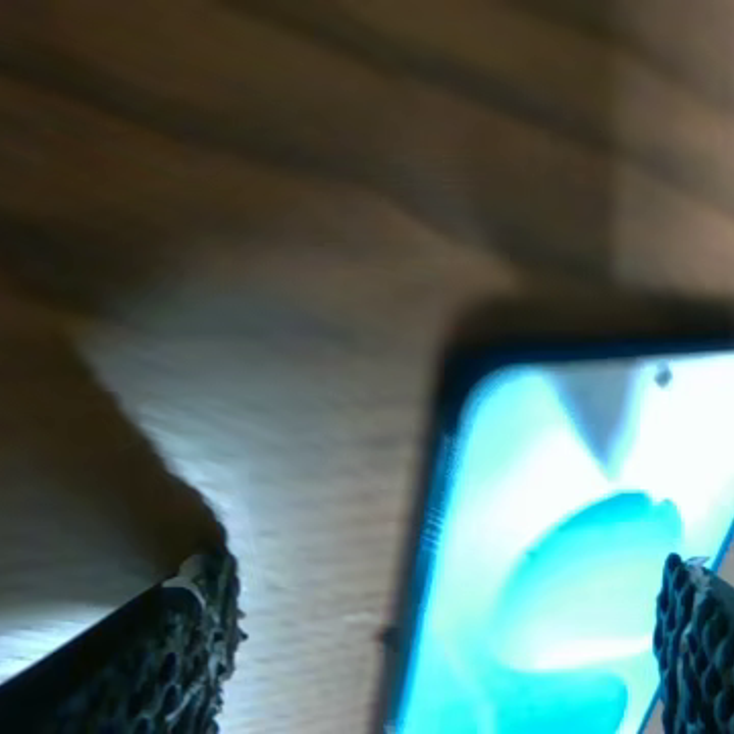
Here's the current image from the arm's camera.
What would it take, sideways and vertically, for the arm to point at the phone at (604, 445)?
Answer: 2.6 centimetres right and 1.3 centimetres up
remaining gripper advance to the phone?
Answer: Roughly 2.1 centimetres
